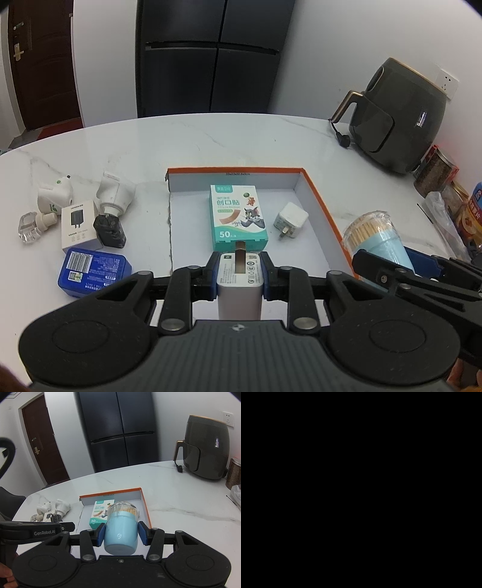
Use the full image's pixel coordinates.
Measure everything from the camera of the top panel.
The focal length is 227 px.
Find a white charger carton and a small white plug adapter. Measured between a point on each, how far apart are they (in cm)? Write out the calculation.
White charger carton: pixel (79, 224), depth ≈ 25.7 cm
Small white plug adapter: pixel (291, 219), depth ≈ 32.9 cm
Difference in the image plane ≈ 30.0 cm
Depth difference = 32.9 - 25.7 = 7.2 cm
Distance = √(difference in the image plane² + depth difference²) = √(30.0² + 7.2²) = 30.9 cm
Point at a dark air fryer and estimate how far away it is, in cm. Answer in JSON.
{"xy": [398, 118], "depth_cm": 44.5}
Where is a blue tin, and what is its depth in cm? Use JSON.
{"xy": [95, 271], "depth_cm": 21.7}
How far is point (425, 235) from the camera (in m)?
0.416
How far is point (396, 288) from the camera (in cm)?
10.2
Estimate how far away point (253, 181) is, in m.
0.379
